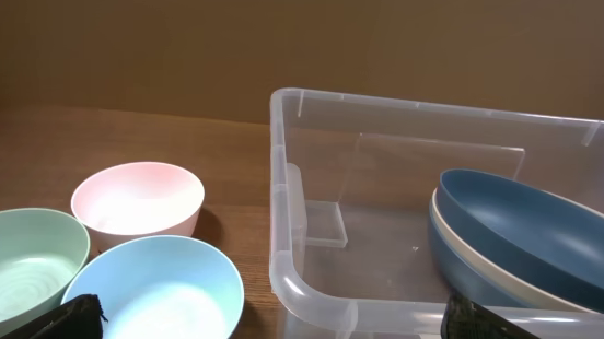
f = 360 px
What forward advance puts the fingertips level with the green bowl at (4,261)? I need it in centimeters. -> 16.8 cm
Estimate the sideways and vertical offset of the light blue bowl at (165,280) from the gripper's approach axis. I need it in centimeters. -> 9.1 cm left; 12.9 cm down
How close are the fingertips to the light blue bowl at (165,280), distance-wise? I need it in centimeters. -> 22.6 cm
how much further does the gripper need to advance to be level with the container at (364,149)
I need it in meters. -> 0.298 m
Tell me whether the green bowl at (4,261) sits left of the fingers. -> Yes
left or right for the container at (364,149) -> Right
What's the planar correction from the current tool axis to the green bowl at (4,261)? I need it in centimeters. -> 22.8 cm left; 11.6 cm down
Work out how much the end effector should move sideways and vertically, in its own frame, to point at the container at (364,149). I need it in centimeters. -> 9.9 cm right; 6.2 cm down
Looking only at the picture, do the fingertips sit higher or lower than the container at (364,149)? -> Lower
